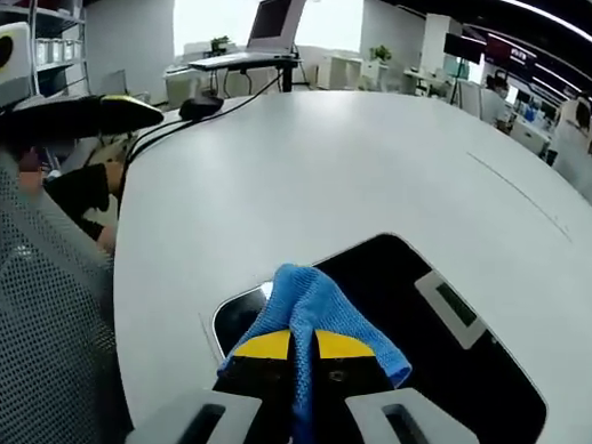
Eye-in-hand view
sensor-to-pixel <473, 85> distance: 53.8in
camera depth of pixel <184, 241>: 7.3in
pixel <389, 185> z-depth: 10.2in
